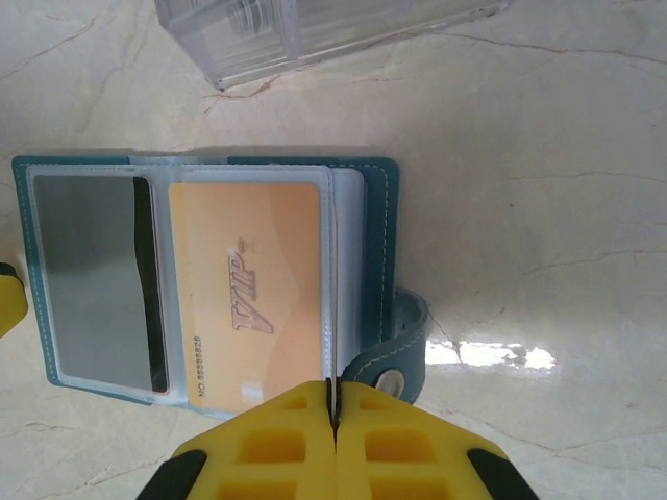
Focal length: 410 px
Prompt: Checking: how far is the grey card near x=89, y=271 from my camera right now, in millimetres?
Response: 161 millimetres

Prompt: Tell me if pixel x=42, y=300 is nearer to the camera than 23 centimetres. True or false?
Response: True

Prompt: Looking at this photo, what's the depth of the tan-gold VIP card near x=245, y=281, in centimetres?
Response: 14.1 centimetres

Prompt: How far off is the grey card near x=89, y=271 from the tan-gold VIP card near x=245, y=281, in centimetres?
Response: 6.9 centimetres

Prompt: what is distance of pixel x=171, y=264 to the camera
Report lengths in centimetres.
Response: 15.1 centimetres

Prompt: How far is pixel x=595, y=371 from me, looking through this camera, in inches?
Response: 4.8 inches

